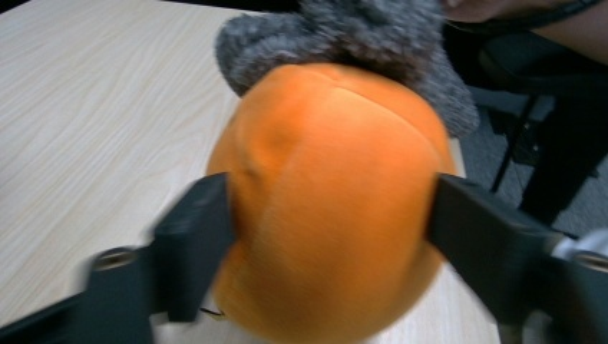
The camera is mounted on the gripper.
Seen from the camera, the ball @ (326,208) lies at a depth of 3.8 inches.
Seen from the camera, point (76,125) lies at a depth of 11.1 inches.
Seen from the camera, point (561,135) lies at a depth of 15.7 inches.
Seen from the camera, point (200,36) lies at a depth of 15.9 inches.
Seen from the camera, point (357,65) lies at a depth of 4.5 inches.
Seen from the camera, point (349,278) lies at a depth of 3.9 inches.
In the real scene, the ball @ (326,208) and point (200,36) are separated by 15.3 inches, point to point.
